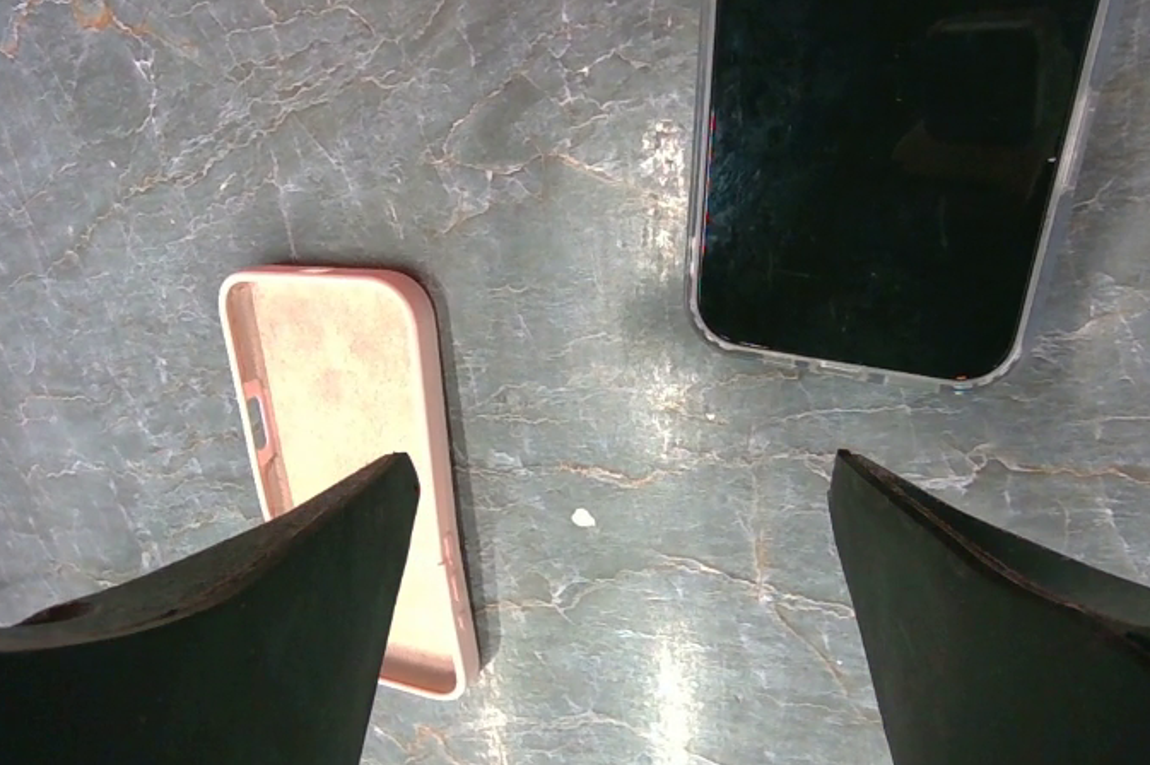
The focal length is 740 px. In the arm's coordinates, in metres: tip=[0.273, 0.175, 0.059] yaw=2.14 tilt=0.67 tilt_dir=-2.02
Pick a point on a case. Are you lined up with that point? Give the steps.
Case: at (328, 330)
Where the gripper would land if lowered vertically: (697, 393)
Error right in the image: about -0.120 m
Error up in the image: about 0.008 m
Image right, in the arm's axes = (cos(yaw), sin(yaw)) = (cos(2.14), sin(2.14)) = (-0.539, 0.842)
Image up, in the arm's axes = (-sin(yaw), cos(yaw)) = (-0.842, -0.539)
Move = error right * image right + error up * image up = -0.120 * (-0.539, 0.842) + 0.008 * (-0.842, -0.539) = (0.058, -0.105) m
New position = tip + move = (0.273, 0.175) + (0.058, -0.105) = (0.331, 0.070) m
Length of the move = sqrt(0.058^2 + (-0.105)^2) = 0.120 m
Lined up (within 0.02 m)? 0.120 >= 0.02, so no
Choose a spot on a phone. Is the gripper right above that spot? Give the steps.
Phone: at (897, 84)
Where the gripper would land if lowered vertically: (697, 393)
Error right in the image: about 0.044 m
Error up in the image: about 0.074 m
Image right, in the arm's axes = (cos(yaw), sin(yaw)) = (cos(2.14), sin(2.14)) = (-0.539, 0.842)
Image up, in the arm's axes = (-sin(yaw), cos(yaw)) = (-0.842, -0.539)
Move = error right * image right + error up * image up = 0.044 * (-0.539, 0.842) + 0.074 * (-0.842, -0.539) = (-0.086, -0.003) m
New position = tip + move = (0.273, 0.175) + (-0.086, -0.003) = (0.187, 0.172) m
Length of the move = sqrt((-0.086)^2 + (-0.003)^2) = 0.086 m
Lined up (within 0.02 m)? 0.086 >= 0.02, so no
